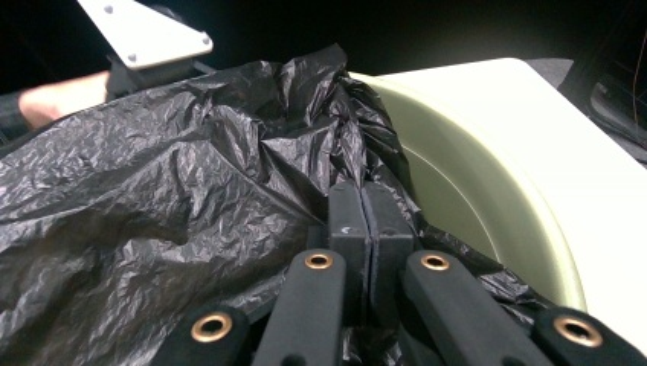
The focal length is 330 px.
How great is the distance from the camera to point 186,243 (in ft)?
0.386

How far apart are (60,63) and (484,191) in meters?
1.386

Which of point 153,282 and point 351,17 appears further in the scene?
point 351,17

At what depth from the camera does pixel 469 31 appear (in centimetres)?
125.5

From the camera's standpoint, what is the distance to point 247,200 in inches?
5.17

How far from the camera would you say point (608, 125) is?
1411mm

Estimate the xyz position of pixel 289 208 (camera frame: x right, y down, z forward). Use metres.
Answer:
(-0.013, 0.010, 0.128)

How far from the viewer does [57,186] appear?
137 mm

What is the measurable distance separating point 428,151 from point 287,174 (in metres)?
0.081

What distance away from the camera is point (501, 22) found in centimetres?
125.1

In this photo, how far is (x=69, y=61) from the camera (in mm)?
1088

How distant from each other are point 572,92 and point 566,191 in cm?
132.7

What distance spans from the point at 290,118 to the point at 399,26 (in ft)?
3.872

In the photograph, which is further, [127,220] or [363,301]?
[127,220]

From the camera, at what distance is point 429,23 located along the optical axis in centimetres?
120.1

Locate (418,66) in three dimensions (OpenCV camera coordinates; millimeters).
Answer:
(386, -470, 1333)

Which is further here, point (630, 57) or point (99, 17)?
point (630, 57)
